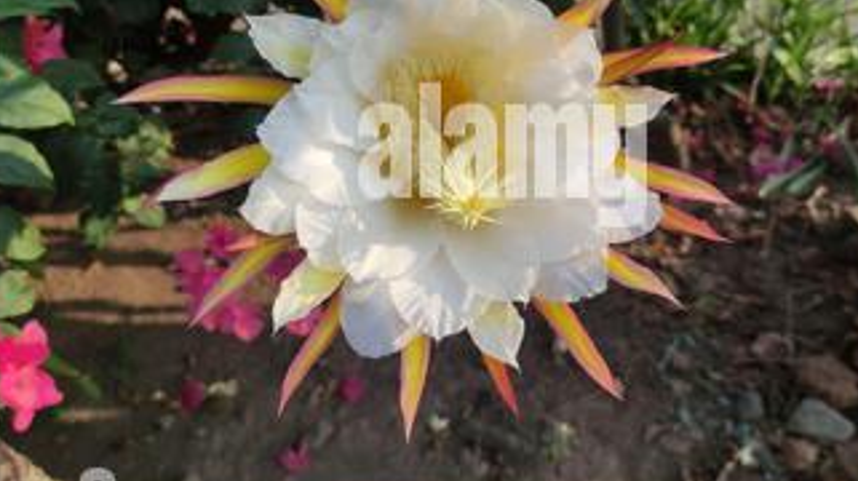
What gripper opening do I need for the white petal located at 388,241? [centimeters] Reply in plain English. 4.5 cm
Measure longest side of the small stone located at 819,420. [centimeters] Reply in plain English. I make the small stone located at 819,420 about 5.2 cm.
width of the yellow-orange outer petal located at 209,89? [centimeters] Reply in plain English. About 1.1 cm.
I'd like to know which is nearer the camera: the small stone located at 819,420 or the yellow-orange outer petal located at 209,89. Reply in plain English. Looks like the yellow-orange outer petal.
